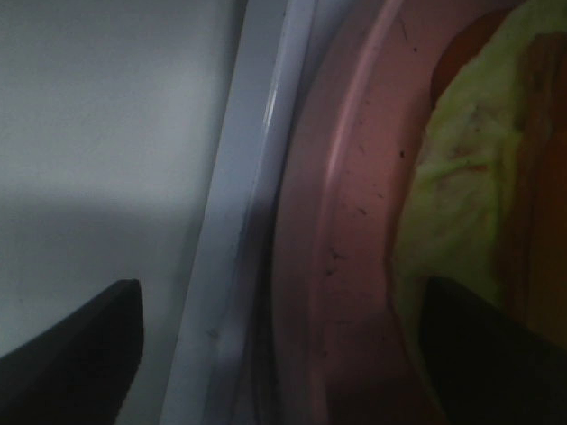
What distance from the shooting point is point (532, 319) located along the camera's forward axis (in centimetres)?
11.2

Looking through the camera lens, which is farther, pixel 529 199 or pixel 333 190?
pixel 529 199

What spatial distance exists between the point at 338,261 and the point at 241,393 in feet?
0.143

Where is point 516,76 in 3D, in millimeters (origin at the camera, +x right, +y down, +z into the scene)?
(59, -34, 114)

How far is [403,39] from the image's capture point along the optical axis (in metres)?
0.114

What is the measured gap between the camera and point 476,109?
114 millimetres

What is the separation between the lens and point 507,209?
11.5cm

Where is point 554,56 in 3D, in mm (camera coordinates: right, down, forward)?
(66, -38, 110)

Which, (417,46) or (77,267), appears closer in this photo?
(417,46)

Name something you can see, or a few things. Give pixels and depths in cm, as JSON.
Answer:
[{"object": "plate", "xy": [342, 230], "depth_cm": 11.3}, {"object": "sandwich", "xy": [468, 177], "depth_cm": 11.6}]

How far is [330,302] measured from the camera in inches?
4.46

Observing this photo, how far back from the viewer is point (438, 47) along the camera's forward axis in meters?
0.119

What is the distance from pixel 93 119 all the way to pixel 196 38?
0.044 meters

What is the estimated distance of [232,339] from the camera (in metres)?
0.116

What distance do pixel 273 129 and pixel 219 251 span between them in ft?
0.120

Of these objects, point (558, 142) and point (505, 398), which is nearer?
point (505, 398)

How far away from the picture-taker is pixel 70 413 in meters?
0.083

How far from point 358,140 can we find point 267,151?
0.91 inches
